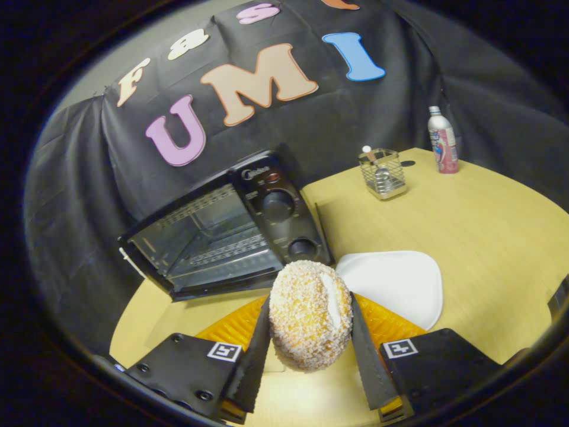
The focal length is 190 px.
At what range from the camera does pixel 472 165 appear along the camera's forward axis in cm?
31.5

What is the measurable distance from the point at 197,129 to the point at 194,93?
181mm

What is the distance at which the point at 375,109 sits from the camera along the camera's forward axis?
1.758 ft

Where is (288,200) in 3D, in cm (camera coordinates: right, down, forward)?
(0.4, -1.5, 20.3)

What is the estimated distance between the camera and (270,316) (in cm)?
10.4

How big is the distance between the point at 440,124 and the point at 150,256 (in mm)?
672

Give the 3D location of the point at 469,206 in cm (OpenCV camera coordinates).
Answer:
(32.4, -2.1, 22.6)

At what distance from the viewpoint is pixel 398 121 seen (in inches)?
21.36

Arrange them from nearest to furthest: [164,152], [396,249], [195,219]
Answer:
[396,249] < [195,219] < [164,152]

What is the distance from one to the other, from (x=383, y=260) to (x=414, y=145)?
0.630 m

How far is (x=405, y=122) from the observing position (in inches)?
21.22

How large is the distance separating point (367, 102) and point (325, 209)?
476 millimetres

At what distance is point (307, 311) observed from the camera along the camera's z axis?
0.097m

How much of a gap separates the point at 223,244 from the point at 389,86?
0.789 meters

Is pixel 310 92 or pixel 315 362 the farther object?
pixel 310 92

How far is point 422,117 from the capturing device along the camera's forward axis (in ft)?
1.678

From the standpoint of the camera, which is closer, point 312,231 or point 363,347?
point 363,347

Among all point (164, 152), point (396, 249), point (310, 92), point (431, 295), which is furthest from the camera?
point (164, 152)

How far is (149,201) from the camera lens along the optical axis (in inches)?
31.51

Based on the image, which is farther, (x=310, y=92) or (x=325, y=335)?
(x=310, y=92)

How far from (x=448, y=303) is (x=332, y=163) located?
2.051 feet

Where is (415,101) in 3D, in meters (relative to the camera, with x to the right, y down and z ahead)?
(0.463, -0.501, 0.483)

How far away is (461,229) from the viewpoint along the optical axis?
20.1 cm
